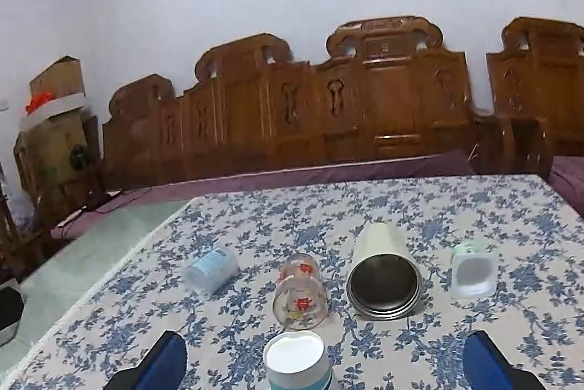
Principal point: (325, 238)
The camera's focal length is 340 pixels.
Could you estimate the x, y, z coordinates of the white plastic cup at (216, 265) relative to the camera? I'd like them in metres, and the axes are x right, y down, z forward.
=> (-0.164, 0.038, 0.505)
